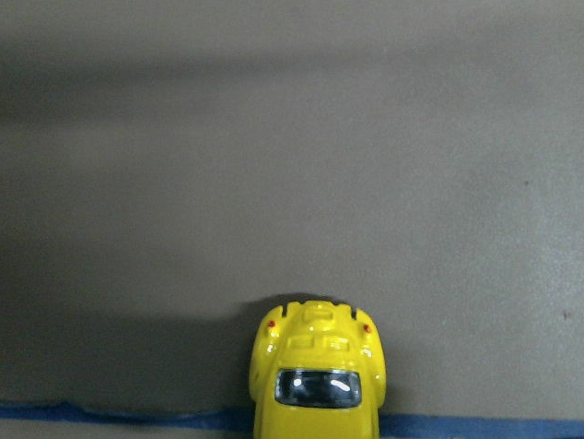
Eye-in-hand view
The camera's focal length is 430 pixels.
(1) Which is closer to where the photo was taken from, point column 42, row 72 or point column 293, row 363?
A) point column 42, row 72
B) point column 293, row 363
Solution: B
(2) Depth reading at point column 144, row 266?
A) 9.1 centimeters
B) 4.9 centimeters
C) 16.9 centimeters
D) 2.6 centimeters
Solution: C
(3) Where along the depth axis is point column 190, row 13, counting from the camera?
A) 16.2 centimeters
B) 10.1 centimeters
Solution: A
